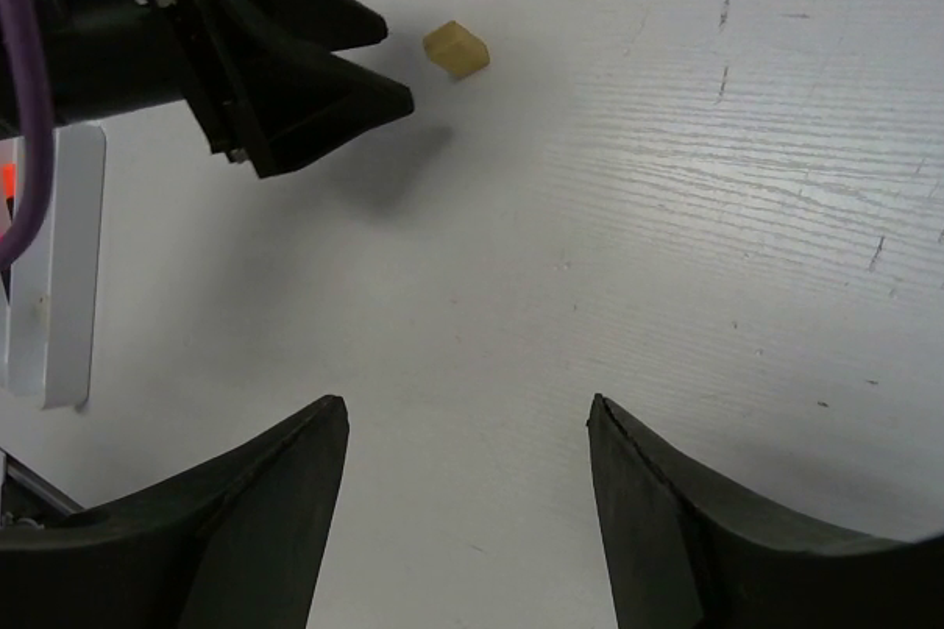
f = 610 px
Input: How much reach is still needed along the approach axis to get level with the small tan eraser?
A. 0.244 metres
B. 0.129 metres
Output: A.
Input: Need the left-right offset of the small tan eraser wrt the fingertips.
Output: Left 0.017 metres.
